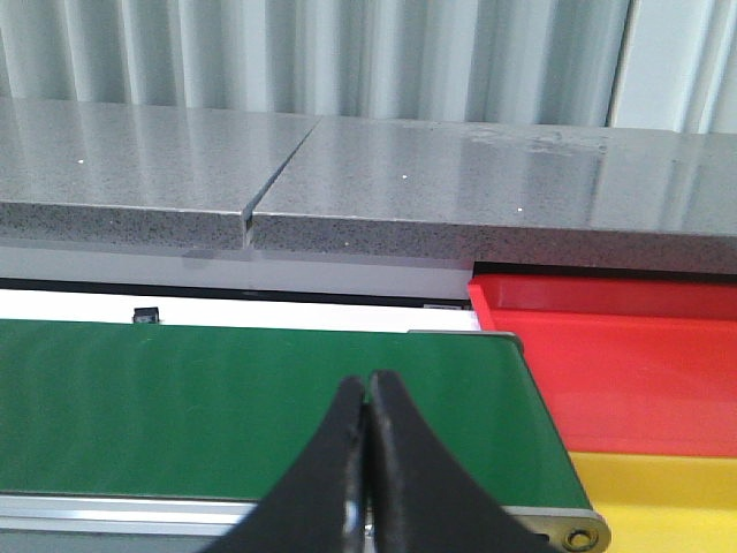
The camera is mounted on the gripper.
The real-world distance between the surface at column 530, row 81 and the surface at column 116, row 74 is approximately 0.749 meters.
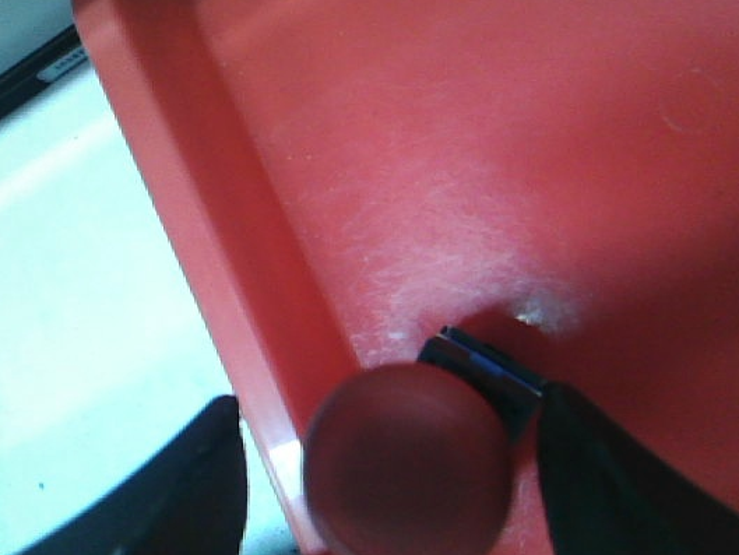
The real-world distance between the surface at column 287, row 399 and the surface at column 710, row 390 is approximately 0.106 meters.
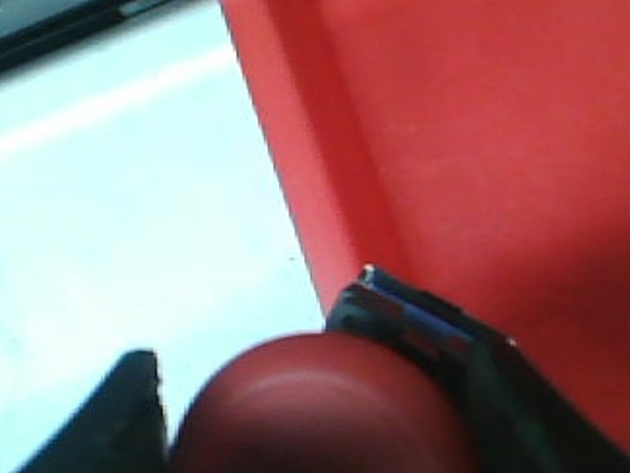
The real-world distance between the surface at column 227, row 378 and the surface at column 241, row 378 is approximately 0.002 meters.
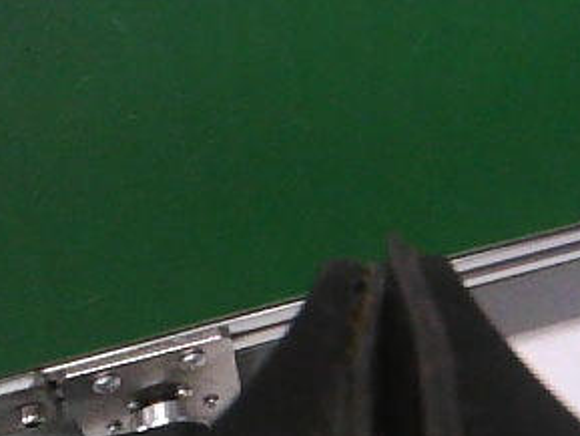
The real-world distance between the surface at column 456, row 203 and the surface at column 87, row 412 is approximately 0.126 meters.
